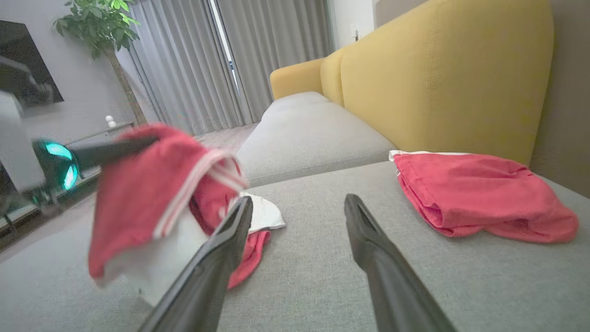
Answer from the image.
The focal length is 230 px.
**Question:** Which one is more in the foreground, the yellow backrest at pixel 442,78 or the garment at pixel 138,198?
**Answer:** the garment

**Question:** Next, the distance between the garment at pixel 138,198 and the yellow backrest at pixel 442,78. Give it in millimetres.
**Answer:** 610 mm

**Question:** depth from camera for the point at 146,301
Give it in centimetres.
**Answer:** 25 cm

